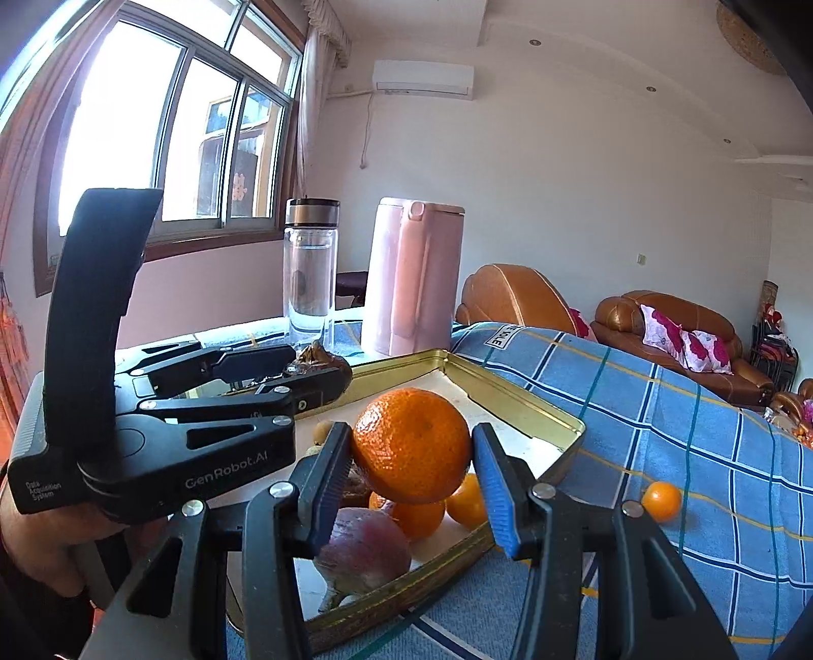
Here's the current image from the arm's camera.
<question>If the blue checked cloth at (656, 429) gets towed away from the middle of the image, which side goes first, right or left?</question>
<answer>right</answer>
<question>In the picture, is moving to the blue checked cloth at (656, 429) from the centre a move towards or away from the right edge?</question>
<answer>towards</answer>
